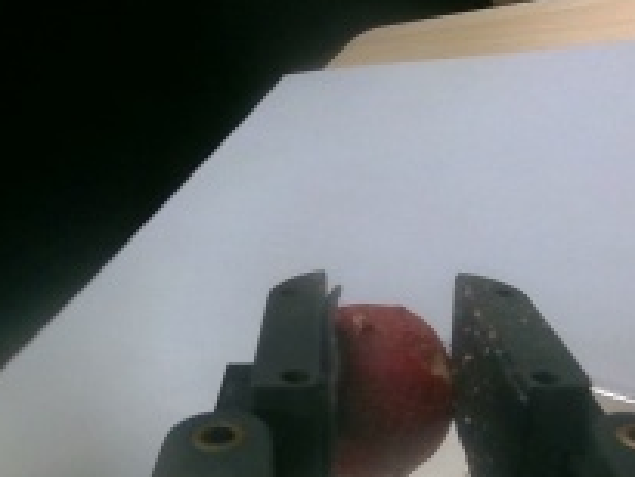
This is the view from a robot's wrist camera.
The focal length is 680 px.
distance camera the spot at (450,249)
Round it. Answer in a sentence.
It's 34 cm away.
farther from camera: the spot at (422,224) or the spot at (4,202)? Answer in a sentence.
The spot at (4,202) is the farther one.
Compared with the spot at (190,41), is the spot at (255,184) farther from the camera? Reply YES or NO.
NO.
